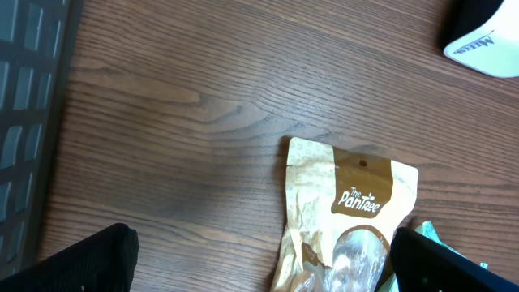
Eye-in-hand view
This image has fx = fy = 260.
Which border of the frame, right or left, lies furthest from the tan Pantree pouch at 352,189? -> left
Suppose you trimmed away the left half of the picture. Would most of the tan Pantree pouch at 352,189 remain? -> yes
